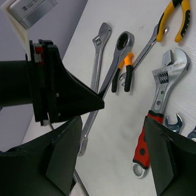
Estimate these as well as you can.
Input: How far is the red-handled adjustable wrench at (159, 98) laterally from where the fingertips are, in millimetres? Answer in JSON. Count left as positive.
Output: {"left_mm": -87}
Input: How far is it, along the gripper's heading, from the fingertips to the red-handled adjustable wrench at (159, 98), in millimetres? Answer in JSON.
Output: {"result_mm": 114}
